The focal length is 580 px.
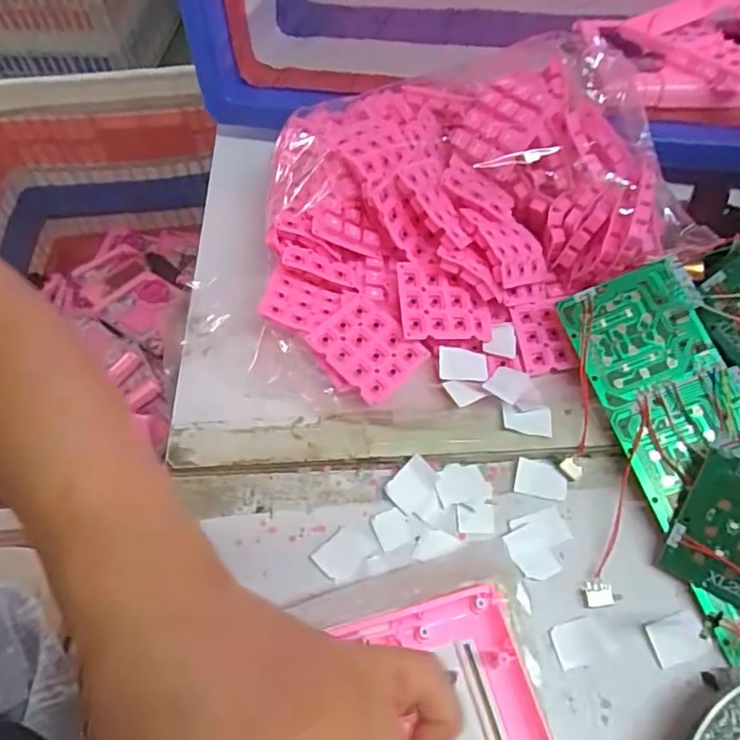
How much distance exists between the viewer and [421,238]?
37.2 cm

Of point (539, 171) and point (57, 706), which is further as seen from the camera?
point (539, 171)

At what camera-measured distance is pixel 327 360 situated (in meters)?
0.343

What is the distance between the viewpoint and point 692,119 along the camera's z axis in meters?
0.446

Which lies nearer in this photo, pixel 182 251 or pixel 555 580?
pixel 555 580

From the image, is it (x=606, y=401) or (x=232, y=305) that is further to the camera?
(x=232, y=305)

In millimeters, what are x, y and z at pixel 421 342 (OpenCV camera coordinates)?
(31, -17, 355)

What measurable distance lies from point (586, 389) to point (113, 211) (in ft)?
4.028

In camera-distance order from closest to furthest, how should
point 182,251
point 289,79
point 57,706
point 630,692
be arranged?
point 630,692
point 57,706
point 289,79
point 182,251

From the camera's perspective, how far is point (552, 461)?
33.7cm

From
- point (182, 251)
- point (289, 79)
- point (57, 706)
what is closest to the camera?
point (57, 706)

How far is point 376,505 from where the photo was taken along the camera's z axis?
0.332 m

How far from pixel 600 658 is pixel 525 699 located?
61mm

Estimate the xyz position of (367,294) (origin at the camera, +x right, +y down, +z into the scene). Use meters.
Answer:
(-0.002, -0.048, 0.371)

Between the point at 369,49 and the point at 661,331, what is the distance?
380 mm

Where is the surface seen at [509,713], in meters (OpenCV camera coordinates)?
(0.060, 0.147, 0.249)

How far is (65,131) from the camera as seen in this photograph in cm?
110.2

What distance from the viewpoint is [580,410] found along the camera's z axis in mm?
349

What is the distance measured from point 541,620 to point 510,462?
0.087 m

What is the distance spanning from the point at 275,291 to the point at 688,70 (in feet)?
1.178

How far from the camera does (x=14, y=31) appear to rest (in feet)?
5.248

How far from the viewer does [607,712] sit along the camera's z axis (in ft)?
0.899

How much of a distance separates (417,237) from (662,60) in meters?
0.267
